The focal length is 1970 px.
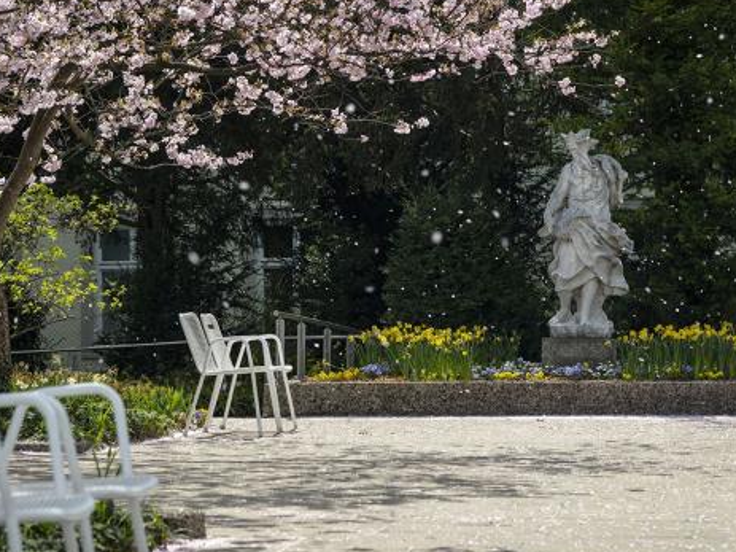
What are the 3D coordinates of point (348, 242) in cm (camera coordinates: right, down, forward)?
(-26, -45, 2678)

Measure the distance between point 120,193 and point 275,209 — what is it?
2238mm

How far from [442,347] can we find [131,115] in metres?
4.80

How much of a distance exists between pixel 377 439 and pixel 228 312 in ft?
38.3

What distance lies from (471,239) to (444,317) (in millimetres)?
1024

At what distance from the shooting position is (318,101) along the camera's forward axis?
26.3 metres

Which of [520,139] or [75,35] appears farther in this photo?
[520,139]

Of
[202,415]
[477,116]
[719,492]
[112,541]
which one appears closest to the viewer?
[112,541]

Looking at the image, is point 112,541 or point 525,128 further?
point 525,128

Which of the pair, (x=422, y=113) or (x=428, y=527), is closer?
(x=428, y=527)

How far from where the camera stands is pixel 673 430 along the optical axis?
1623cm

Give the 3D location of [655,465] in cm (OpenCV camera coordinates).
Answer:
(182, 120, 1251)

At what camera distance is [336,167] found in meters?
27.1

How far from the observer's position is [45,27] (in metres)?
13.2

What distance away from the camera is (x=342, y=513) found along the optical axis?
31.1 feet

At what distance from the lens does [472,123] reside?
2537 cm

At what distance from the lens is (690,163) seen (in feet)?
77.9

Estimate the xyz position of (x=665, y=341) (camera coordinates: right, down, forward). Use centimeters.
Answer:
(295, 65, 1961)

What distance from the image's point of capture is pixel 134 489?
20.2 feet

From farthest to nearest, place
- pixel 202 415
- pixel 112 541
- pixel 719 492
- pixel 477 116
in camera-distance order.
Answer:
pixel 477 116 > pixel 202 415 > pixel 719 492 > pixel 112 541

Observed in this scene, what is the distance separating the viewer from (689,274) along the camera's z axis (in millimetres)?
23753

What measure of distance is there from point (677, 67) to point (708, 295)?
9.46ft

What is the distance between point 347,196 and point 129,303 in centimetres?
371
